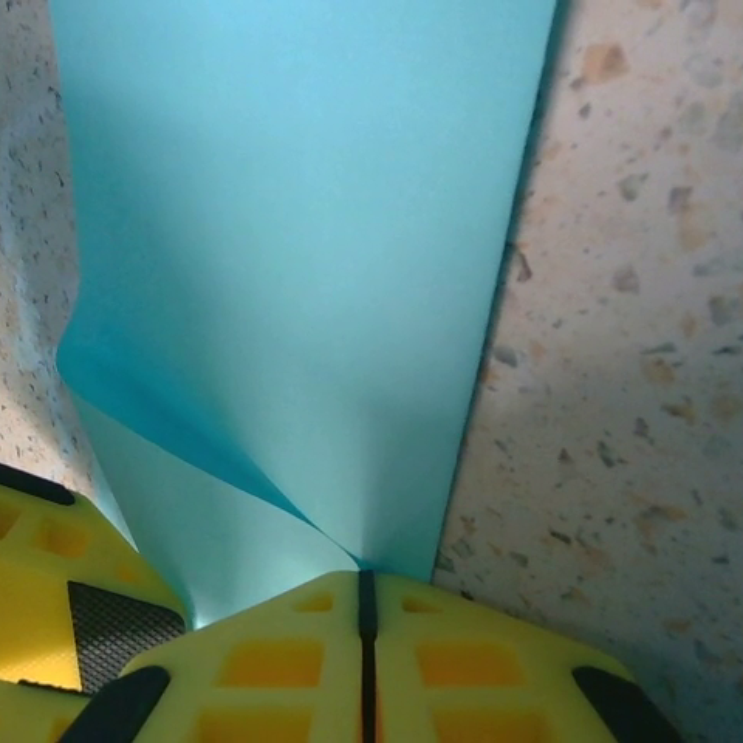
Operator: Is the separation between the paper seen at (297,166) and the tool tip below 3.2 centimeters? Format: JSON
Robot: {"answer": false}
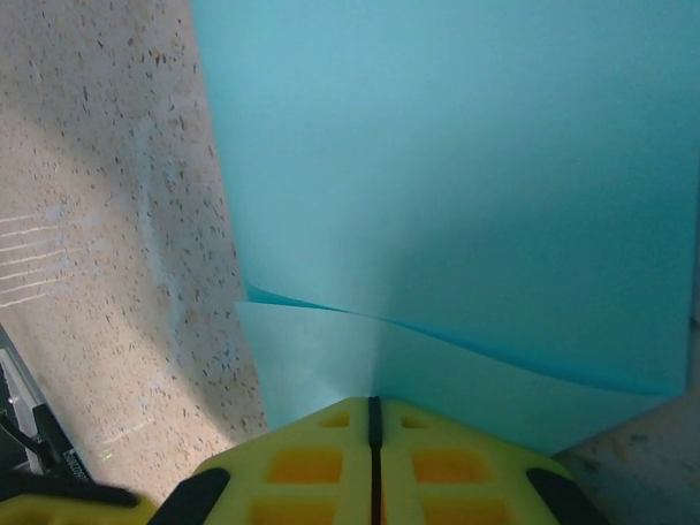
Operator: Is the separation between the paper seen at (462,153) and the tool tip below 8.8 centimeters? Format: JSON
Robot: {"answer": true}
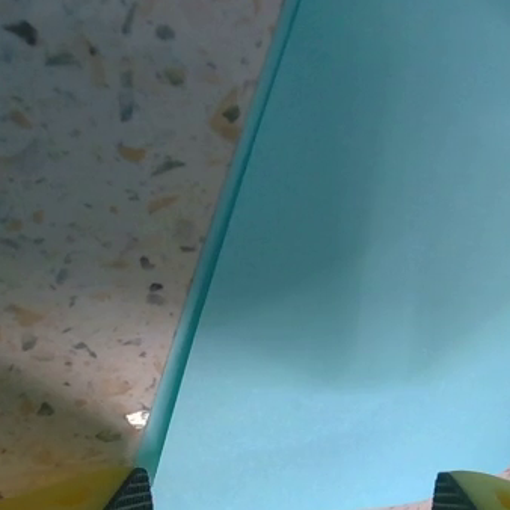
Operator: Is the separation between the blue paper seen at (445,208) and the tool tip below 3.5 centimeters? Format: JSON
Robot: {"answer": false}
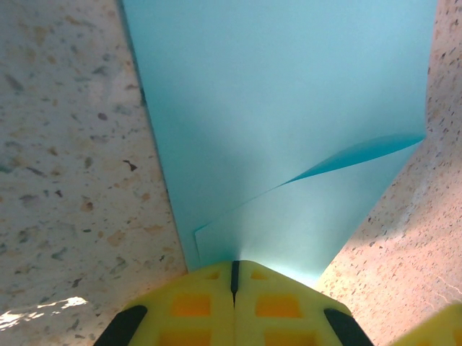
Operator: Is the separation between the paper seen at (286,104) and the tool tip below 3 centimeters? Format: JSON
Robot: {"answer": false}
